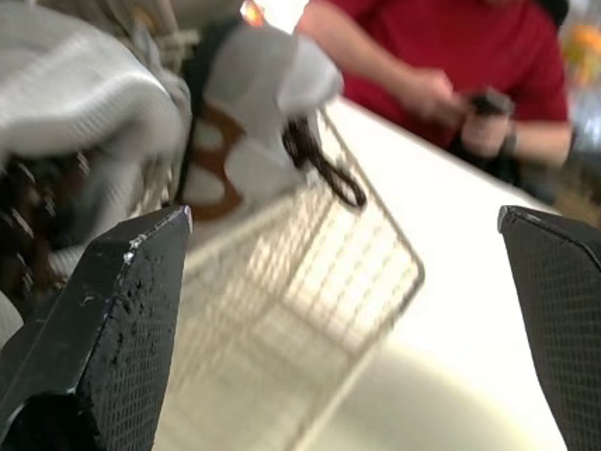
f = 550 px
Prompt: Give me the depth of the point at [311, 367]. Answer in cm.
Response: 35.6

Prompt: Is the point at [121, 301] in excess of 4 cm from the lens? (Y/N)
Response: Y.

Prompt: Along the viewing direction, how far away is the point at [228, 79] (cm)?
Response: 22.0

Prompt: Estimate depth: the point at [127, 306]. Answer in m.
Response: 0.071

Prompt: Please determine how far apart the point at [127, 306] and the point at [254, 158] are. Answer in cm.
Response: 16.0

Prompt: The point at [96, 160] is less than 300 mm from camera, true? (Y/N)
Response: Y.

